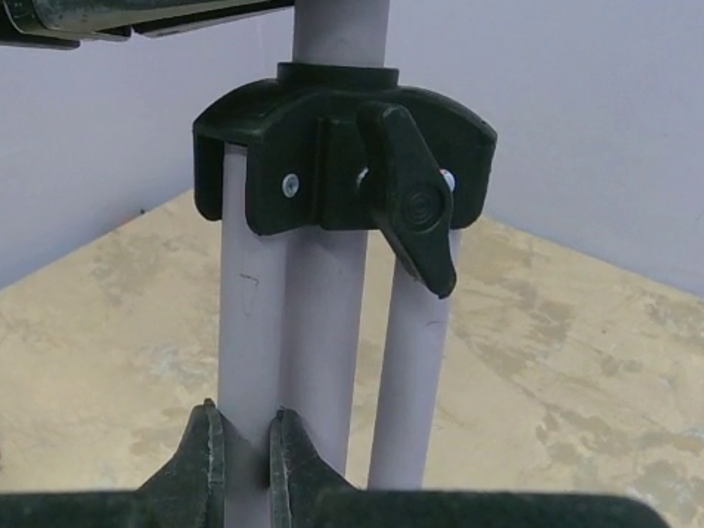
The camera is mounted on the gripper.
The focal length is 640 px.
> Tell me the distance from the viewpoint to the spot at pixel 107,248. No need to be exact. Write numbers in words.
sixty-six centimetres
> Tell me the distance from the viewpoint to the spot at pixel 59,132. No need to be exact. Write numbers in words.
sixty-three centimetres
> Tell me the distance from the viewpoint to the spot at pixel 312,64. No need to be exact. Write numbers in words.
thirteen centimetres
